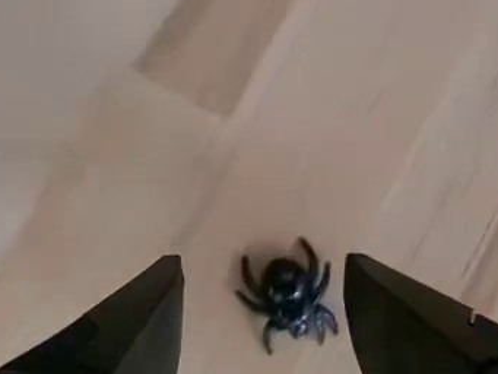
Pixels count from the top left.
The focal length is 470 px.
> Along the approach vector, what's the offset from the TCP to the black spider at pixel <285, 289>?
Approx. 0.8 in
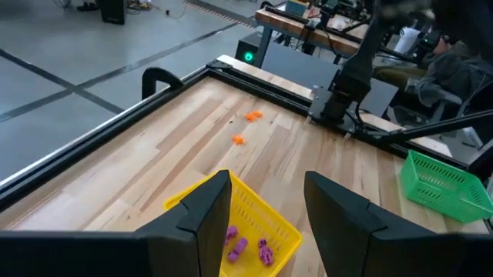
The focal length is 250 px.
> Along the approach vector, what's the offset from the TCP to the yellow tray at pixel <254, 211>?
Approx. 8.1 in
